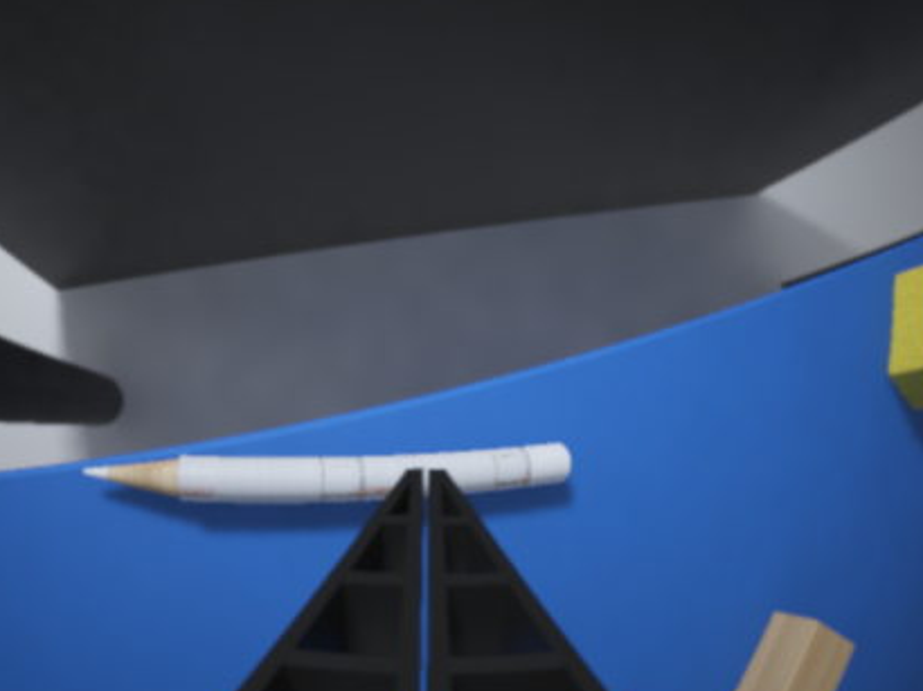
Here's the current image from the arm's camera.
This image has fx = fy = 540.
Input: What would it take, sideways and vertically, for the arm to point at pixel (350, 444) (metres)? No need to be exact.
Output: Left 0.02 metres; up 0.00 metres
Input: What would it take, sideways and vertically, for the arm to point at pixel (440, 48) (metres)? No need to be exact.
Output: Right 0.01 metres; up 0.21 metres
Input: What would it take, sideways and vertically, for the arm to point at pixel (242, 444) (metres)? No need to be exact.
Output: Left 0.05 metres; up 0.00 metres
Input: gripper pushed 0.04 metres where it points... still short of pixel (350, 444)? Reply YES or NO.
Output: NO
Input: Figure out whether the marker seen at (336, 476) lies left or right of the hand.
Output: Left
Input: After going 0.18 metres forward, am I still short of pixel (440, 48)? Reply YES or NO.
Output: YES
